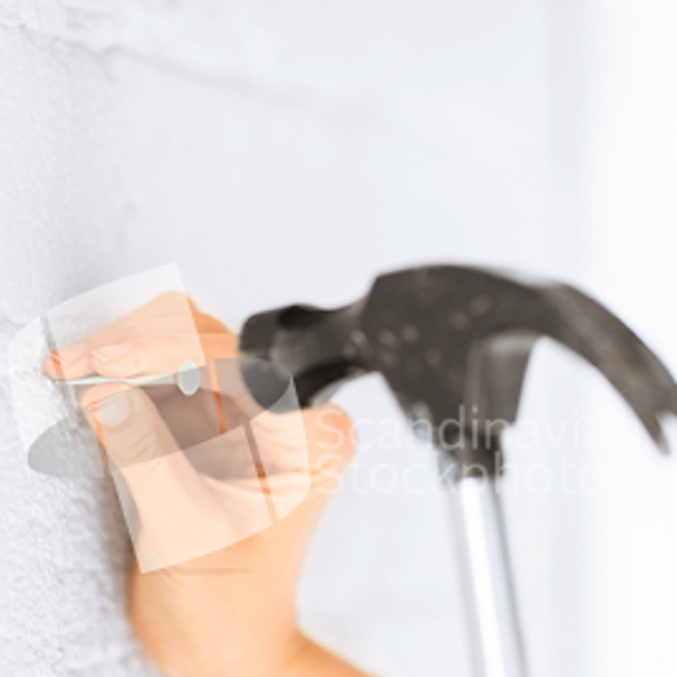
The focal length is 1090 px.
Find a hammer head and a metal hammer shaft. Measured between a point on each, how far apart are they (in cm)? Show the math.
Hammer head: pixel (463, 352), depth ≈ 30.0 cm
Metal hammer shaft: pixel (498, 668), depth ≈ 33.7 cm
Gap in the image plane ≈ 9.7 cm
Depth gap = 33.7 − 30.0 = 3.7 cm
Total distance = √(gap in the image plane² + depth gap²) = √(9.7² + 3.7²) = 10.4 cm
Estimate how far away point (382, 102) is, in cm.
49.5
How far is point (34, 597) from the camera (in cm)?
33.2
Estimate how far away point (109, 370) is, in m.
0.315
